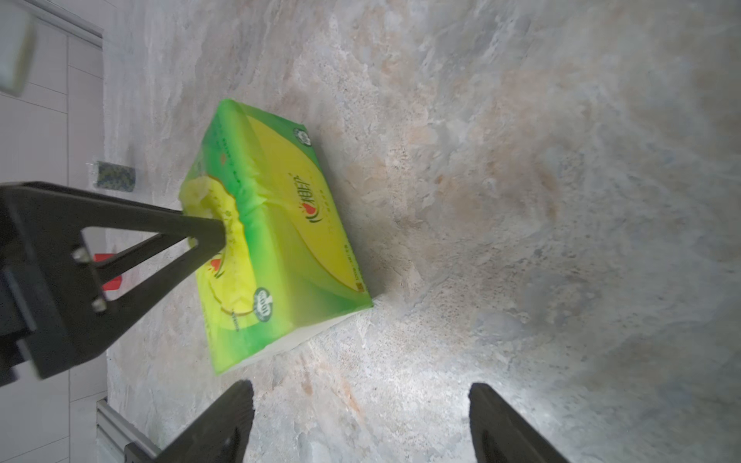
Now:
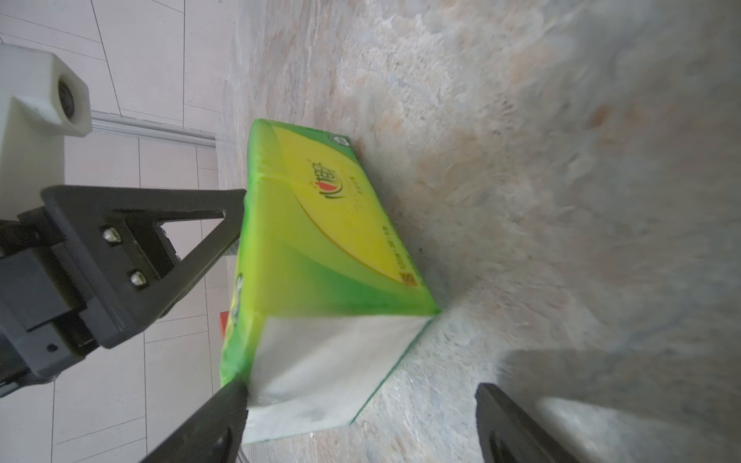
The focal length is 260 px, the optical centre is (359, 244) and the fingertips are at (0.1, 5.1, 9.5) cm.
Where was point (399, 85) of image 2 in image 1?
[344, 106]
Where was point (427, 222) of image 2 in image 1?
[347, 209]
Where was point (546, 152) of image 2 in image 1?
[416, 188]
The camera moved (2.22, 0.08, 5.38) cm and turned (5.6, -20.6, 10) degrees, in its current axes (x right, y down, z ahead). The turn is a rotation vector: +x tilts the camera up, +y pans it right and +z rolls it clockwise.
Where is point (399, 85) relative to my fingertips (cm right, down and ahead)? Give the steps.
Same point in image 1: (344, 106)
Lens distortion: small
With the camera's turn undone = (344, 106) rotated by (-5.6, 20.6, -10) degrees = (416, 130)
Parallax in y = 130 - 85 = 45 px
Pixels from centre = 130 - 244 = -114 px
Depth = (focal length * move down - pixels from centre * move ahead) / parallax = (260 * 0.08 - (-114) * 5.38) / 45 = (20.8 - (-613.32)) / 45 = 634.12 / 45 = 14.1 cm
Right of the camera: about 2.2 cm
Down from the camera: about -8.1 cm
Offset = (right, down, depth) - fingertips = (2.2, -8.1, 14.1) - (0.1, 5.1, 9.5) = (2.1, -13.2, 4.6) cm
If I closed now, would that point be between the fingertips? no
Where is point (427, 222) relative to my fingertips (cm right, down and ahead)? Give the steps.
Same point in image 1: (347, 209)
Lens distortion: small
With the camera's turn undone = (347, 209) rotated by (-5.6, 20.6, -10) degrees = (439, 228)
Parallax in x = 439 - 427 = 12 px
Pixels from centre = 439 - 359 = 80 px
Depth = (focal length * move right - pixels from centre * move ahead) / parallax = (260 * 2.22 - 80 * 5.38) / 12 = (577.2 - 430.4) / 12 = 146.8 / 12 = 12.2 cm
Right of the camera = (x - centre x) * depth / focal length = (427 - 359) * 12.2 / 260 = 3.2 cm
Down from the camera = (y - centre y) * depth / focal length = (222 - 244) * 12.2 / 260 = -1.0 cm
Offset = (right, down, depth) - fingertips = (3.2, -1.0, 12.2) - (0.1, 5.1, 9.5) = (3.1, -6.1, 2.7) cm
If I closed now, would that point be between the fingertips? no
